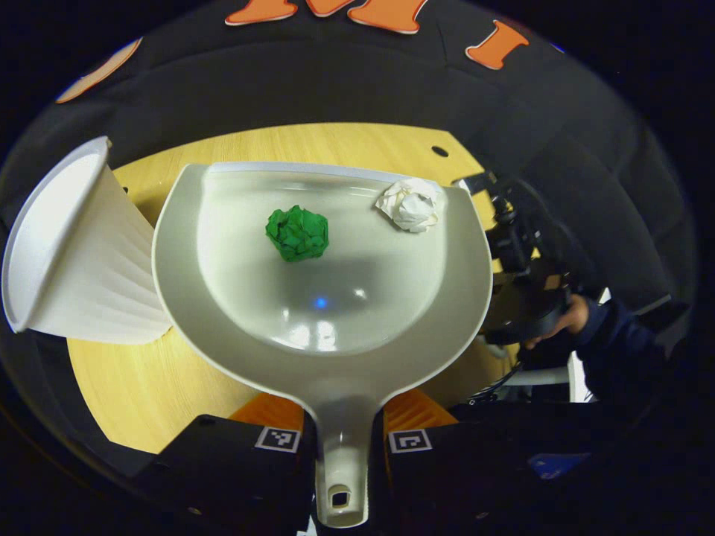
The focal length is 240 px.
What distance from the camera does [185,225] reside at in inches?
4.65

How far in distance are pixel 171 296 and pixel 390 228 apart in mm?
145

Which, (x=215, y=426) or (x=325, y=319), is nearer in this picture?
(x=215, y=426)

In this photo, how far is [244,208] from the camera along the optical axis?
13.9 centimetres

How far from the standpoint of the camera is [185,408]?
0.217 meters

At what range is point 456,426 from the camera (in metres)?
0.067

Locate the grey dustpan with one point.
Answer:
[220, 328]

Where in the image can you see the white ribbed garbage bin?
(80, 261)

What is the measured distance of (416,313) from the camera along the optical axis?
0.512ft

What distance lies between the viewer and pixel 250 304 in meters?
0.133

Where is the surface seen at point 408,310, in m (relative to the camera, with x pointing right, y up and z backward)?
(0.035, -0.032, -0.155)

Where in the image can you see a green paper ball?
(299, 232)

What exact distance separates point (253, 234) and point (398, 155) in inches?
18.44

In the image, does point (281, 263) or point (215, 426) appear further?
point (281, 263)

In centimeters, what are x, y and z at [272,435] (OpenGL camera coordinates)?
(-2.9, -6.8, -6.1)

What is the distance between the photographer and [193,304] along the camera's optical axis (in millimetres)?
106

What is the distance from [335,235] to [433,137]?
0.645 m

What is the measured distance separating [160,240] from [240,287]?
0.059 metres

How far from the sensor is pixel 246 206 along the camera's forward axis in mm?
139

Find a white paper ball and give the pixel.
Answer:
[412, 205]
